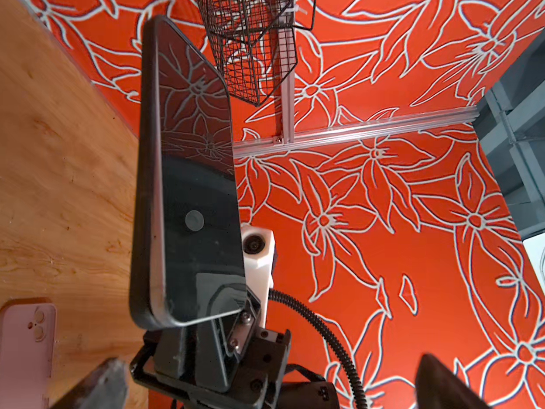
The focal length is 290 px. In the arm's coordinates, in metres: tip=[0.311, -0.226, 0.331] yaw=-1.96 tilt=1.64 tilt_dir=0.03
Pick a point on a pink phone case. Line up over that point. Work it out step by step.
Pink phone case: pixel (24, 336)
Spot straight below the gripper: left of the picture
Error right in the picture ≈ 0.059 m
Error up in the picture ≈ 0.255 m
Picture right, in the arm's axes = (cos(yaw), sin(yaw)) = (cos(-1.96), sin(-1.96)) = (-0.379, -0.925)
Picture up, in the arm's axes = (-sin(yaw), cos(yaw)) = (0.925, -0.379)
Move = error right × picture right + error up × picture up = 0.059 × (-0.379, -0.925) + 0.255 × (0.925, -0.379) = (0.214, -0.151) m
New position = tip + move = (0.311, -0.226) + (0.214, -0.151) = (0.525, -0.377) m
Distance to move = √(0.214² + (-0.151)²) = 0.262 m
Lined up already (within 0.02 m)? 0.262 ≥ 0.02, so no
